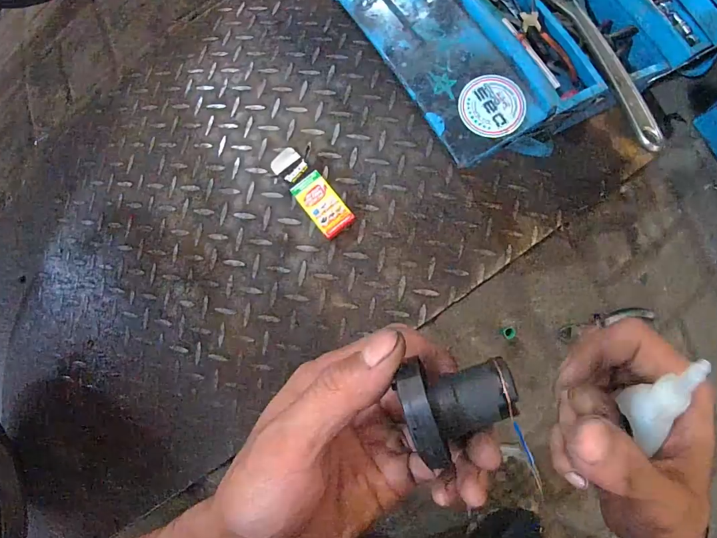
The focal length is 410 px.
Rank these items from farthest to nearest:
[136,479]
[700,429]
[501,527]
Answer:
[136,479]
[501,527]
[700,429]

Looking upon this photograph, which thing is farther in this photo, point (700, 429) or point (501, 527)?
point (501, 527)

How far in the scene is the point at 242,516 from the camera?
14.3 cm

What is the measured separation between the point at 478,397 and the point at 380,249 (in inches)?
14.42

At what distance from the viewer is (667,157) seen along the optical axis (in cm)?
49.4

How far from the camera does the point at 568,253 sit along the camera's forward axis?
0.491 m

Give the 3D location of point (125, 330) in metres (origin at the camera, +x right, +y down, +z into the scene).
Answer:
(-0.334, 0.077, 0.515)

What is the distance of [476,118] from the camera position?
0.338 m

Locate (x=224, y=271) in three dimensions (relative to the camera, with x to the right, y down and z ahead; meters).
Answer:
(-0.173, 0.001, 0.514)

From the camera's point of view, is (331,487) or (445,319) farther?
(445,319)

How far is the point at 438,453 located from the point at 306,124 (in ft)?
1.535

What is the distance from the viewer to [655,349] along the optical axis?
0.467ft

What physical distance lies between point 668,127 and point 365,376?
660 millimetres

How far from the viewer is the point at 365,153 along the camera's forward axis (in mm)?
513

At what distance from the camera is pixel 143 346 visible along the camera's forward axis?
0.511m

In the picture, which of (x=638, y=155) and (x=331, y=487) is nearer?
(x=331, y=487)

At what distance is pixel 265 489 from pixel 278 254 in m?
0.387

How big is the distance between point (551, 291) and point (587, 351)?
14.83 inches

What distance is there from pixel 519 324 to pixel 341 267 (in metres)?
0.232

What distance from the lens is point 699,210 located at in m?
0.481

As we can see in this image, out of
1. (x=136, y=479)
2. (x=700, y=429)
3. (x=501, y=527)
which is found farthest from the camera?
(x=136, y=479)

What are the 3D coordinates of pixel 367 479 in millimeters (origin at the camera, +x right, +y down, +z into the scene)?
(2, 100, 180)

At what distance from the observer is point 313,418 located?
0.475 feet
